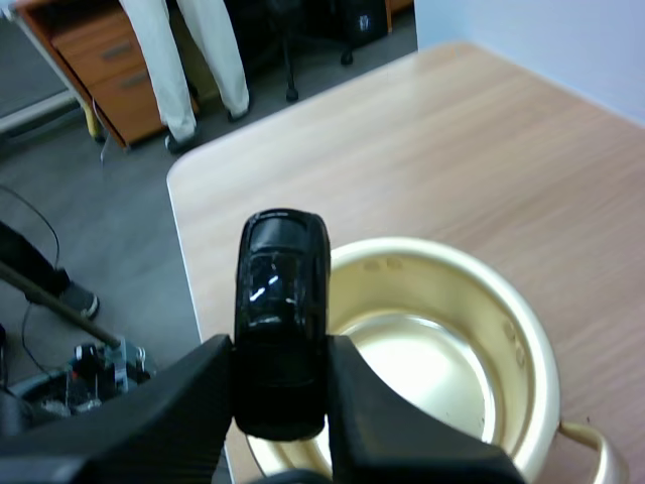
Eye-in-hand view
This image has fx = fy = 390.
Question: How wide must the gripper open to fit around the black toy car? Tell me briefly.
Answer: About 26 millimeters.

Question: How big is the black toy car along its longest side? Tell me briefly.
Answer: It's 68 millimeters long.

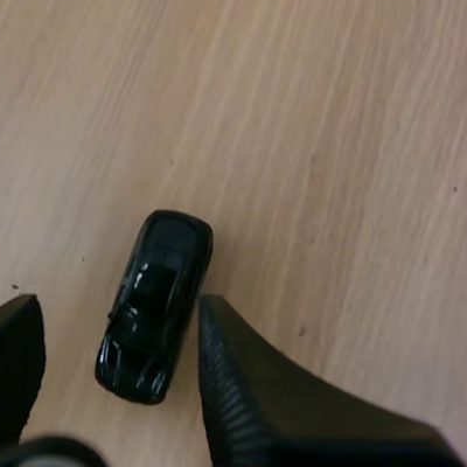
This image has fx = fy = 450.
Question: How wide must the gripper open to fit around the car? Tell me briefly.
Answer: About 26 millimeters.

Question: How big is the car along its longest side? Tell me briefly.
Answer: It's 67 millimeters long.

